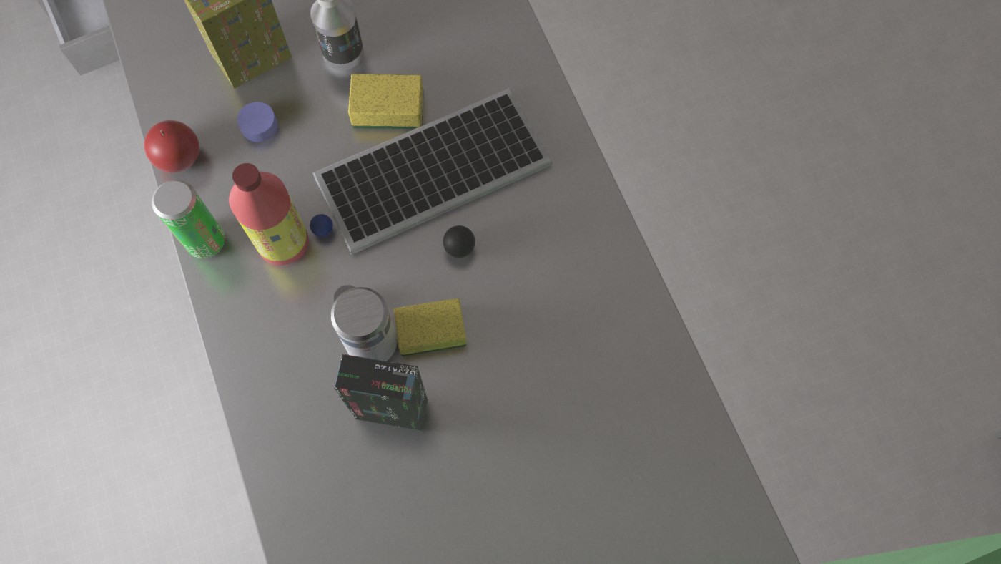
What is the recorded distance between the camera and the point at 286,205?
3.601 ft

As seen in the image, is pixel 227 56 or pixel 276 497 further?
pixel 227 56

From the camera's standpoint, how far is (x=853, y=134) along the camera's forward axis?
221.0 cm

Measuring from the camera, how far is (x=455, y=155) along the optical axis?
1.253m

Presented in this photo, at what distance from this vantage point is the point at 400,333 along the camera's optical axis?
45.03 inches

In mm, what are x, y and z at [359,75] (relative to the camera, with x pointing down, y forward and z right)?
(-286, 1264, -195)

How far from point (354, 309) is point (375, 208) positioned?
20.6cm

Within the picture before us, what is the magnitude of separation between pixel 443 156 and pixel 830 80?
1.391 m

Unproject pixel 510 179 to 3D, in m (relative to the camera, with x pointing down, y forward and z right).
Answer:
(-0.140, 1.242, 0.014)

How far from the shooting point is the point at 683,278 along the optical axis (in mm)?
2079

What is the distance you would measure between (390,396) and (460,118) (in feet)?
1.508

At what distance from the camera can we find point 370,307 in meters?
1.063

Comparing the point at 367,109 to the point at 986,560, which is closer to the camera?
the point at 986,560

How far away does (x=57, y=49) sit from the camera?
2279mm

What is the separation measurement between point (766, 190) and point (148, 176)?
146.2cm

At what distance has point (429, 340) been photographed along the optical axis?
1.141 metres

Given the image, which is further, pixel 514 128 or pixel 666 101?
pixel 666 101
